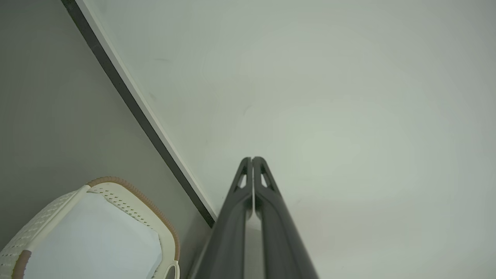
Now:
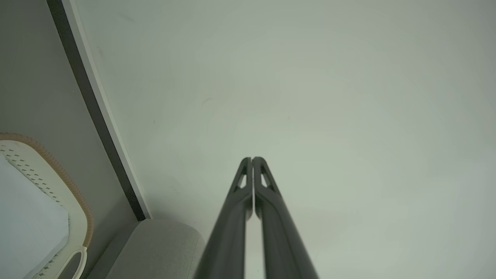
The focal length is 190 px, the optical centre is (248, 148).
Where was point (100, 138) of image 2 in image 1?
[168, 166]
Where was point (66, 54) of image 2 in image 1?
[127, 104]
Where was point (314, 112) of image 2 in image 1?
[361, 85]
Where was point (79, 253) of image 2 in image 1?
[173, 267]
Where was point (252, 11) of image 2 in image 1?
[267, 8]
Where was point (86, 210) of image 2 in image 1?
[171, 229]
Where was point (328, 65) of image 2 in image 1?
[363, 30]
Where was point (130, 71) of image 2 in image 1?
[176, 103]
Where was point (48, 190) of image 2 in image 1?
[139, 217]
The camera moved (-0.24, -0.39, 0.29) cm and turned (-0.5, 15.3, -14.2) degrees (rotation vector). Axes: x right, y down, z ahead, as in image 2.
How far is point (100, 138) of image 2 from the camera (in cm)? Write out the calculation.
In image 1: (168, 166)
Lens distortion: small
Without the rotation = (168, 166) rotated by (0.5, -15.3, 14.2) degrees = (97, 137)
Disparity in x = 97 − 100 = -3 px, too small to triangulate
Depth ≈ 62.0 cm
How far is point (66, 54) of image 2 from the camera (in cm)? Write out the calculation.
In image 1: (127, 104)
Lens distortion: too large to triangulate
Depth ≈ 48.6 cm
